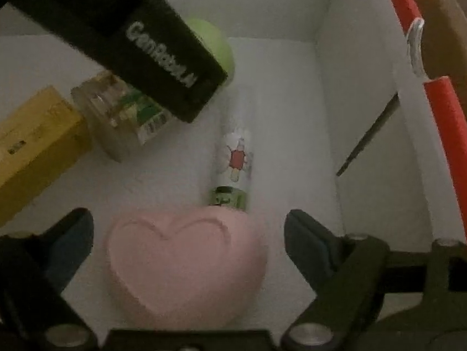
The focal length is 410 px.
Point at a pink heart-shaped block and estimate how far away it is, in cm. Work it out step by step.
Position in the image: (187, 266)
Edges: (109, 274), (267, 262)
Span in the image = √((267 - 109)² + (274 - 262)²) = 158 px
Real span ≈ 6.6 cm
Depth = focal length · real span / span in the image = 410 · 6.6 / 158 = 17.1 cm
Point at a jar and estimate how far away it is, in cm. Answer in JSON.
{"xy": [133, 111], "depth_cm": 19.0}
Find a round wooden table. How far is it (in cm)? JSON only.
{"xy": [464, 60], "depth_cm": 23.3}
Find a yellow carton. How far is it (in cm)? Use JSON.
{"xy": [22, 152], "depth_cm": 18.5}
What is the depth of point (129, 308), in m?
0.161
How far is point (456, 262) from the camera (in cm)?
7.6
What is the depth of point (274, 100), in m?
0.244
